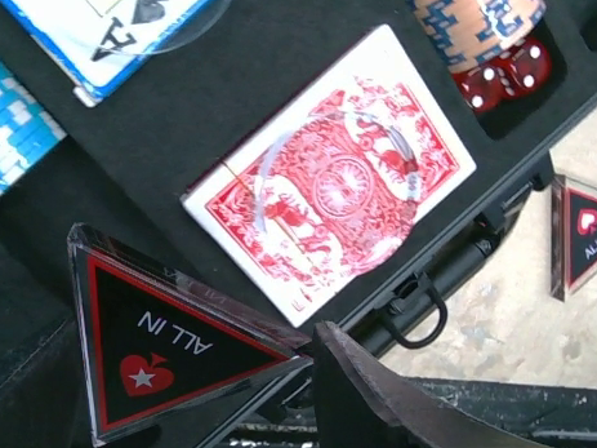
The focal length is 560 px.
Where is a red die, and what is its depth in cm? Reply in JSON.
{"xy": [525, 62], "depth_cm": 21.3}
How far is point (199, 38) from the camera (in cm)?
17.9
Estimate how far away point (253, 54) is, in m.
0.184
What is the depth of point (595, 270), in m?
0.301
